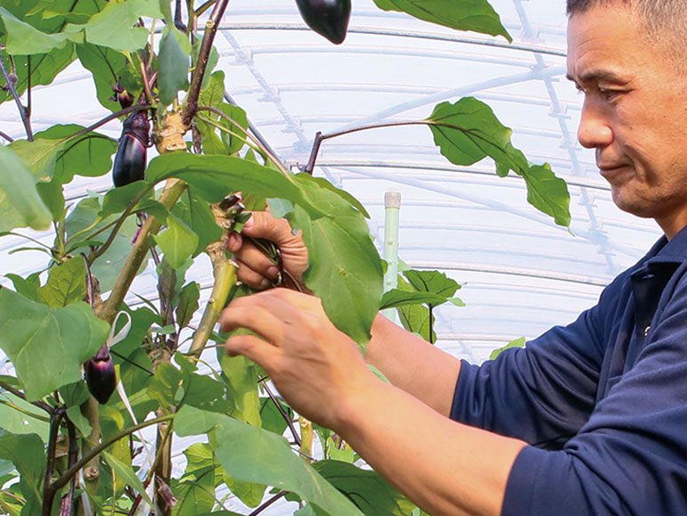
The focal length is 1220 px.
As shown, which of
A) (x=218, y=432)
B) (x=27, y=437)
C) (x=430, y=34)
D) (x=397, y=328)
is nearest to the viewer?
(x=218, y=432)

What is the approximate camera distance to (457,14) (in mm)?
1083

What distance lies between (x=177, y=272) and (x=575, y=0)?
0.58 meters

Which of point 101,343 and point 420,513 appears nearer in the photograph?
point 101,343

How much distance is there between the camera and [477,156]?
1.36 metres

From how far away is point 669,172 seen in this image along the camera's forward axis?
133 cm

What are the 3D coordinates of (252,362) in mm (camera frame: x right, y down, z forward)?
(-80, 93, 1092)

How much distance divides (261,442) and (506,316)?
1021 cm

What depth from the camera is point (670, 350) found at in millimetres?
1131

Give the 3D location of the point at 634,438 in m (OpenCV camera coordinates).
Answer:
(0.26, 0.16, 1.08)

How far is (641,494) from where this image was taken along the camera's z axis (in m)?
1.06

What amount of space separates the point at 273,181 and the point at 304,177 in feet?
0.46

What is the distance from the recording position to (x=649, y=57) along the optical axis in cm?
129

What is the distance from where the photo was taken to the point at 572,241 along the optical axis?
30.2 feet

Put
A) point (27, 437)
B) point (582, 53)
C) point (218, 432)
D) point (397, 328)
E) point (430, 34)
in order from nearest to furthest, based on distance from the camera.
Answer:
point (218, 432), point (27, 437), point (582, 53), point (397, 328), point (430, 34)

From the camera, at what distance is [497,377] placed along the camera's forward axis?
1593 millimetres

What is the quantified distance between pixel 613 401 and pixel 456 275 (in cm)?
940

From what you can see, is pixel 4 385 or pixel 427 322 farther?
pixel 427 322

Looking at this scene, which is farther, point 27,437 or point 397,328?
point 397,328

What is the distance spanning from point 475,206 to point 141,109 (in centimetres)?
795

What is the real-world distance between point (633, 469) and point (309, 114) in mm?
6767

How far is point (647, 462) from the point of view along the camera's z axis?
3.52 ft

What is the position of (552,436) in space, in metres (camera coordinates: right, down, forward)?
(0.28, 0.24, 1.63)
